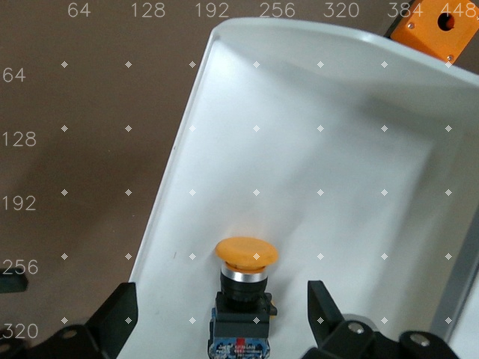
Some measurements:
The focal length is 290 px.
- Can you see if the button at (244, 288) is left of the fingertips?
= No
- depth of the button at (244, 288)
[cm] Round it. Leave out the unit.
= 17
